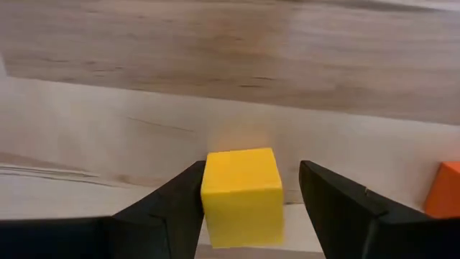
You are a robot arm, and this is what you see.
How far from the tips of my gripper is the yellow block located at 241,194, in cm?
2.8 centimeters

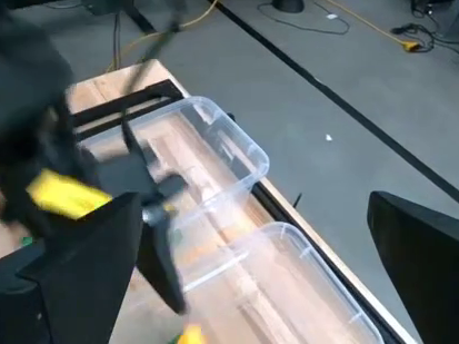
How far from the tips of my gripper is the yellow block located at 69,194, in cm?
16.4 centimeters

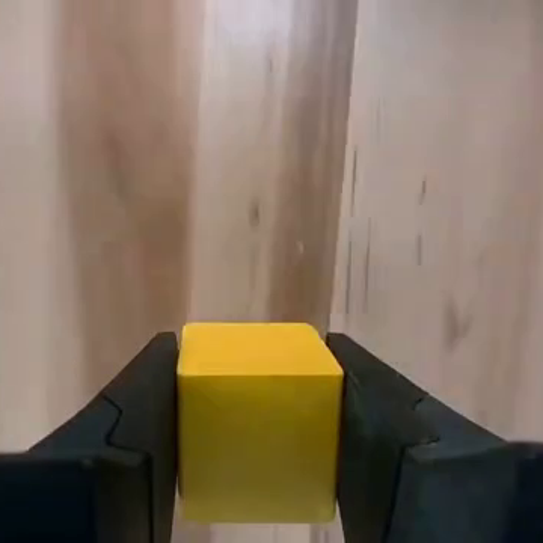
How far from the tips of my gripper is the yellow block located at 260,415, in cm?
3.0 centimeters

